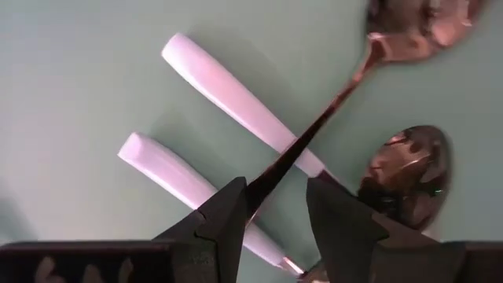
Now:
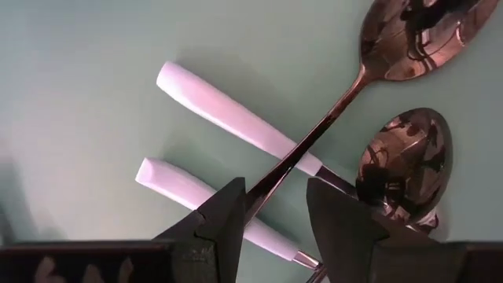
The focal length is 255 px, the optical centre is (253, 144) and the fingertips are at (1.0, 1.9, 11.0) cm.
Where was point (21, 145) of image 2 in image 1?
out of view
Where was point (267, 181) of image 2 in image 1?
[265, 179]
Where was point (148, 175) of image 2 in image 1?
[134, 152]
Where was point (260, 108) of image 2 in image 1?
[262, 93]
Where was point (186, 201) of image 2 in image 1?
[172, 187]
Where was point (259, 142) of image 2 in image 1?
[259, 131]
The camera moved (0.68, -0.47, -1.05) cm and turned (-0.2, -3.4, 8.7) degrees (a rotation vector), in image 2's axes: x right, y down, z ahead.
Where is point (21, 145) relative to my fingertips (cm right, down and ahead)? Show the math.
Same point in image 1: out of view, so can't triangulate
Estimated depth ~ 14.3 cm
Right of the camera ~ -13.2 cm
Down from the camera ~ 0.1 cm
From the fingertips = (right, down, depth) - fingertips = (-13.2, 0.1, 14.3) - (1.0, 1.9, 11.0) = (-14.2, -1.8, 3.3) cm
Would the fingertips close on that exact spot? no
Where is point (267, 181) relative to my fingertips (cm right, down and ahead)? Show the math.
Same point in image 1: (265, 179)
Lens distortion: small
Corrected for the turn = (265, 179) rotated by (0.2, 3.4, -8.7) degrees = (285, 175)
Shift in x = 285 - 267 = 18 px
Pixels from centre = 285 - 253 = 32 px
Depth = (focal length * move right - pixels from centre * move ahead) / shift = (255 * 0.68 - 32 * (-1.05)) / 18 = (173.4 - (-33.6)) / 18 = 207 / 18 = 11.5 cm
Right of the camera = (x - centre x) * depth / focal length = (267 - 253) * 11.5 / 255 = 0.6 cm
Down from the camera = (y - centre y) * depth / focal length = (181 - 144) * 11.5 / 255 = 1.7 cm
From the fingertips = (right, down, depth) - fingertips = (0.6, 1.7, 11.5) - (1.0, 1.9, 11.0) = (-0.4, -0.2, 0.5) cm
Would the fingertips close on that exact spot? maybe
